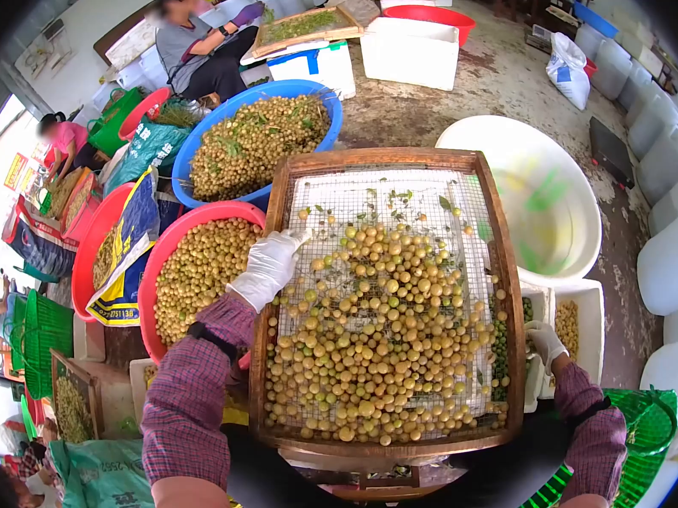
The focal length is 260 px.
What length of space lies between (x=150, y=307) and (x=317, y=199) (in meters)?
0.534

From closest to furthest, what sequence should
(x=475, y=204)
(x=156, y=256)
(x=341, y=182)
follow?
(x=475, y=204)
(x=341, y=182)
(x=156, y=256)

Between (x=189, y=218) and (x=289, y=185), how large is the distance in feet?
1.088

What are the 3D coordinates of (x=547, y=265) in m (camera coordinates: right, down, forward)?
(0.612, 0.024, 0.584)

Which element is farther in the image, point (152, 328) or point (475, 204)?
point (152, 328)

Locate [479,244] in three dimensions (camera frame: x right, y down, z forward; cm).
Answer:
(25.0, -1.9, 41.8)

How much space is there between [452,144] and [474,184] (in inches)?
10.13

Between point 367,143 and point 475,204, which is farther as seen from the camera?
point 367,143

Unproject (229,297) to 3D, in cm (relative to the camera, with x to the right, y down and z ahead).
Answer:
(-13.9, 5.4, 30.8)

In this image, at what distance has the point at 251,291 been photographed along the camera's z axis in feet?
1.068

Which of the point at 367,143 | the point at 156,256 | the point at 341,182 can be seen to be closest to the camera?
the point at 341,182

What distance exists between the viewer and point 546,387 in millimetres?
381

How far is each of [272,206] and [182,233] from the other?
1.158 ft

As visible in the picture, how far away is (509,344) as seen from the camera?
1.095 ft

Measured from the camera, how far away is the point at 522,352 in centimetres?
30.8

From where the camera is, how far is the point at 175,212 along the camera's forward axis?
0.837 metres

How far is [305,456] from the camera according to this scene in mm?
461

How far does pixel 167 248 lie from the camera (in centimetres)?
61.4

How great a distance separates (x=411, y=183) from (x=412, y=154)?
59 mm

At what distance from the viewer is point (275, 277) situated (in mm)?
353

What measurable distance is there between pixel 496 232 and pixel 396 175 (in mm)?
223

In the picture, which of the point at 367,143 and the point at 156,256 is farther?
the point at 367,143

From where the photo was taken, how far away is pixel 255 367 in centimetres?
37.0
